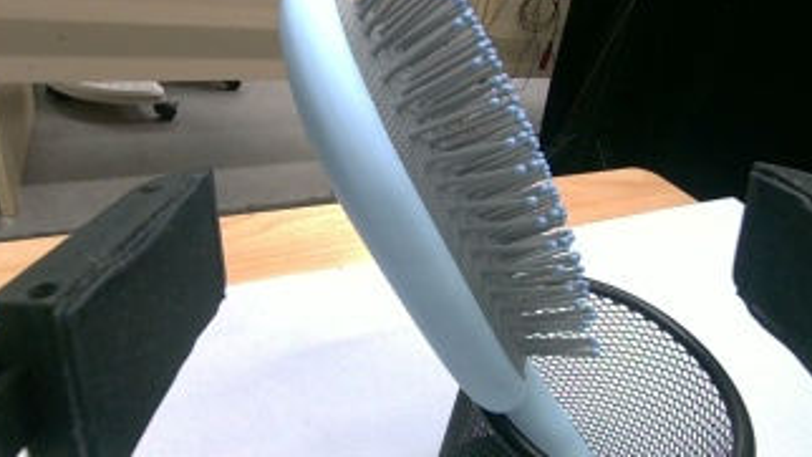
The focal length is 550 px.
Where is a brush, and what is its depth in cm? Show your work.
Position in the image: (419, 130)
Opposite edges: (369, 249), (548, 166)
Size in pixels = √((548 - 369)² + (249 - 166)²) = 197 px
Real size ≈ 3.9 cm
Depth = focal length × real size / size in pixels = 550 × 3.9 / 197 = 10.9 cm
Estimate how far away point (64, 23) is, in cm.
111.3
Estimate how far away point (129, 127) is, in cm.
167.4
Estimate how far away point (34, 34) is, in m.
1.099
